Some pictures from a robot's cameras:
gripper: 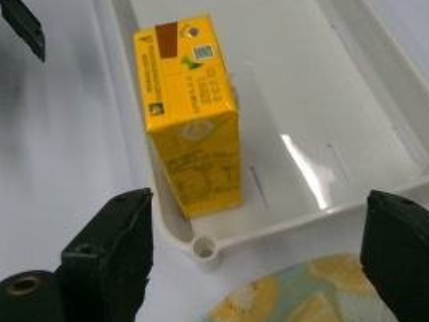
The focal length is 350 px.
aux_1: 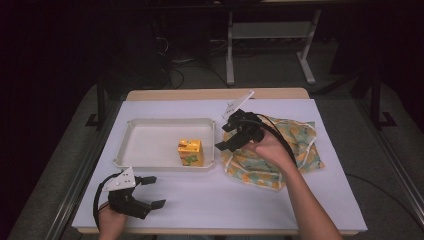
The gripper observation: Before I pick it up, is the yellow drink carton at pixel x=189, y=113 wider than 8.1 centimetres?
Nope.
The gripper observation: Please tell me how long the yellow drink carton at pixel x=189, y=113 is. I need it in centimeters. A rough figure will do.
12
